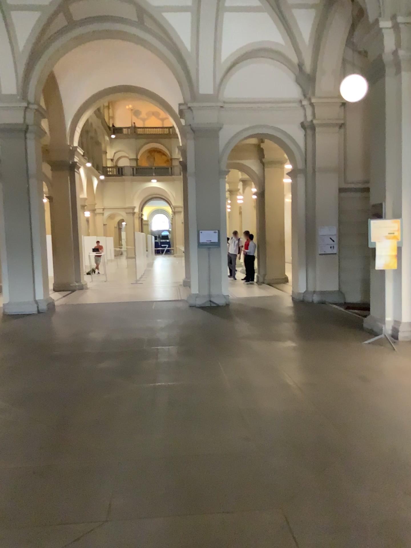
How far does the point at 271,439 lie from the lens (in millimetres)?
3582

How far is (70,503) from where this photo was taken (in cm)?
278

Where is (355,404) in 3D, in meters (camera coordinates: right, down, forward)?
(1.40, 1.27, 4.23)

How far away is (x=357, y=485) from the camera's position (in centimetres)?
288

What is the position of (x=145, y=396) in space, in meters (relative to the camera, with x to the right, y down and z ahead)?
(-0.60, 1.31, 4.62)

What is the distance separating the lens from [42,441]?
3.65 metres

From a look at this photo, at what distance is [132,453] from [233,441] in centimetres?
78

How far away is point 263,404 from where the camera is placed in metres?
4.32

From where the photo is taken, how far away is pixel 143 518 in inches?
103

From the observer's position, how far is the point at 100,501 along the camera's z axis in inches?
110

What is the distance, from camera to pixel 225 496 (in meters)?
2.81

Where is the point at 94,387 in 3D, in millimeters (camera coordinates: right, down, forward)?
(-1187, 1285, 4879)

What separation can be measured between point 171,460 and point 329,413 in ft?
5.12

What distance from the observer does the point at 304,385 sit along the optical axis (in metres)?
4.81
